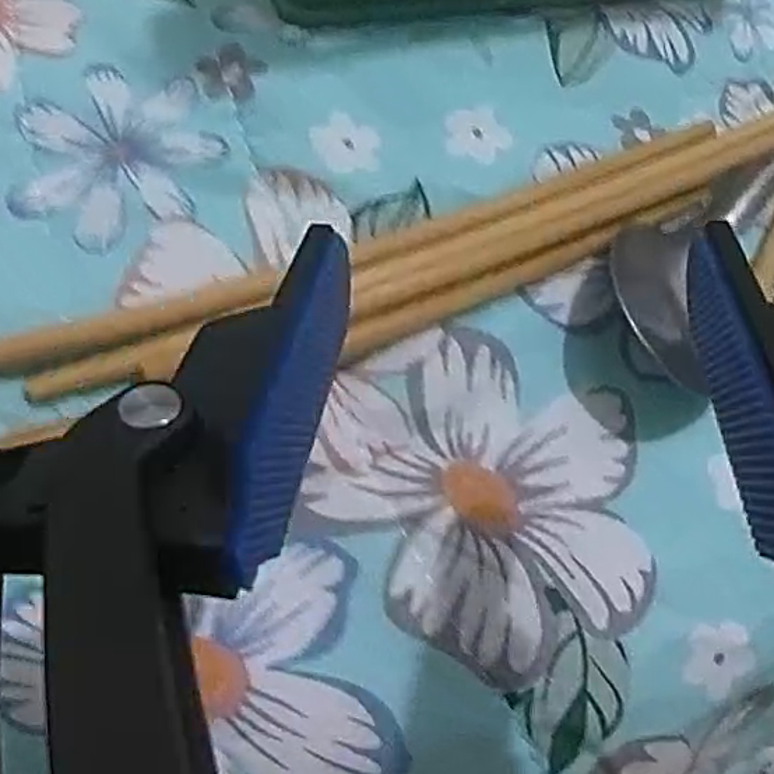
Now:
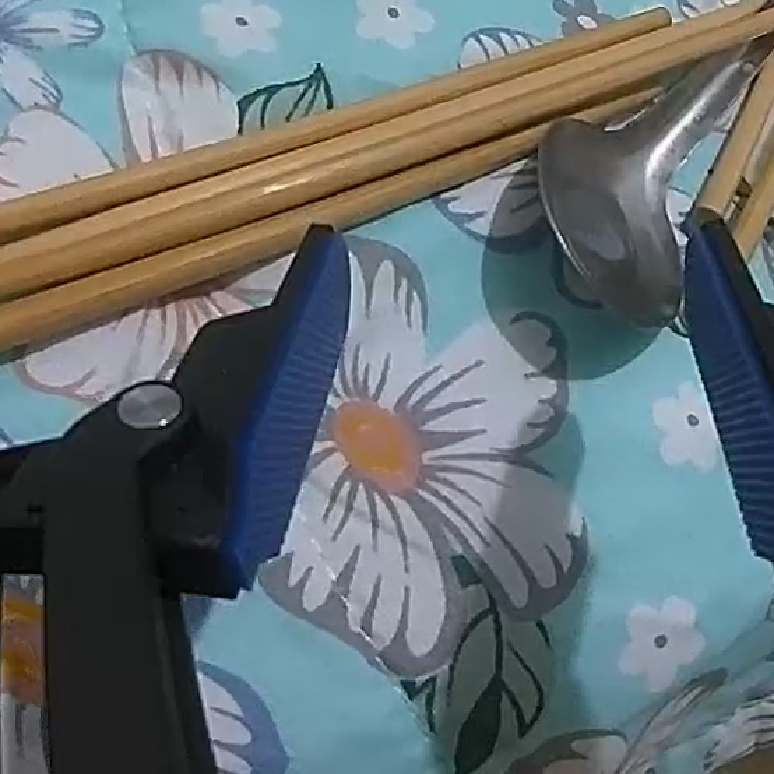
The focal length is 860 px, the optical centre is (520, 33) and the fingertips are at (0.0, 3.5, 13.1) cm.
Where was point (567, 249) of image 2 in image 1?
[639, 332]
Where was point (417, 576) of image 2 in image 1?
[516, 605]
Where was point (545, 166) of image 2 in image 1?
[615, 264]
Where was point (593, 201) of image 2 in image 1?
[654, 292]
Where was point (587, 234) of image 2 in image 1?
[651, 319]
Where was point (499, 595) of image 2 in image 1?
[584, 620]
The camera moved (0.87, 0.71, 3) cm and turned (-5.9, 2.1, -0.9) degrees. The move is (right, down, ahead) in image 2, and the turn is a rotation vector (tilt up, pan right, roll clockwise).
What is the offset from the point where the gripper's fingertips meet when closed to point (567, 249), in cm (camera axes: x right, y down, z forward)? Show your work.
In image 1: (639, 332)
Lens distortion: too large to triangulate
Depth: about 14.5 cm
Right of the camera = (x - centre x) * depth / focal length = (567 - 520) * 14.5 / 860 = 0.8 cm
Down from the camera = (y - centre y) * depth / focal length = (249 - 33) * 14.5 / 860 = 3.6 cm
From the fingertips = (right, down, depth) - fingertips = (0.8, 3.6, 14.5) - (0.0, 3.5, 13.1) = (0.8, 0.1, 1.4) cm
Between the fingers? maybe
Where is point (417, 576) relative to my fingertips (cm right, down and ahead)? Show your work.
In image 1: (516, 605)
Lens distortion: too large to triangulate
Depth: about 11.4 cm
Right of the camera: about -1.6 cm
Down from the camera: about 8.5 cm
From the fingertips = (right, down, depth) - fingertips = (-1.6, 8.5, 11.4) - (0.0, 3.5, 13.1) = (-1.6, 5.0, -1.7) cm
Between the fingers? no
